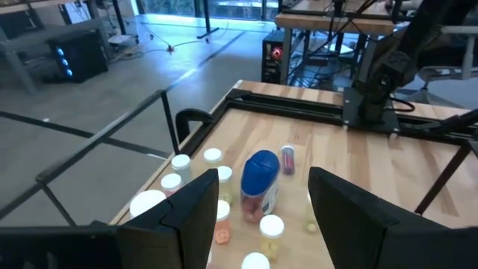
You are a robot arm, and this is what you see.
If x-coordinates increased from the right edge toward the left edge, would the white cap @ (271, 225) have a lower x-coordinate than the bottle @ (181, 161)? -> yes
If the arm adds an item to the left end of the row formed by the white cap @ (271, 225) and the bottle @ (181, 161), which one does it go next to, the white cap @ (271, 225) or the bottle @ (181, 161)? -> the bottle
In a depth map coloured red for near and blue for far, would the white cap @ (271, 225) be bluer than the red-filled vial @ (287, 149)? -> no
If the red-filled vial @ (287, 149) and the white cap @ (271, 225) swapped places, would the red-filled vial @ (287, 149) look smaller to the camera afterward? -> no
